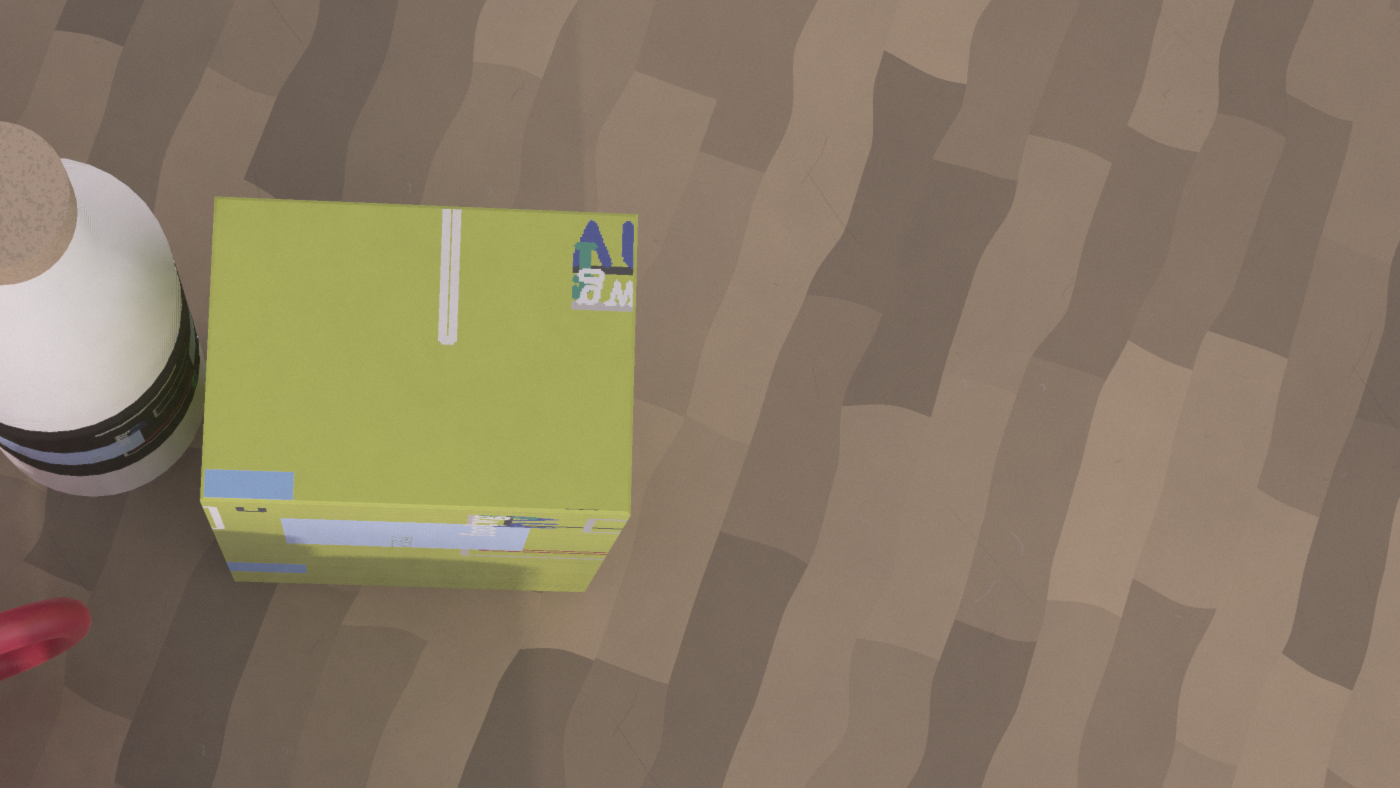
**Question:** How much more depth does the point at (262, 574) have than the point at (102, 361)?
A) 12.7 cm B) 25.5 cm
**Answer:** A

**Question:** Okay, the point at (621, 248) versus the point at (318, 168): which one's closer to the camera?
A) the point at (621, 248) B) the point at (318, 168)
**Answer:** A

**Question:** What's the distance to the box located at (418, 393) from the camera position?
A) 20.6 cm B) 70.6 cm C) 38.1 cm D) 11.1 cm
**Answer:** B

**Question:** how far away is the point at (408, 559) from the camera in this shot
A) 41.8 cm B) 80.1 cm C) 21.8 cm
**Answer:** B

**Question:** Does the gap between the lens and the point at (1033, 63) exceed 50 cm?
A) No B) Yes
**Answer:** B

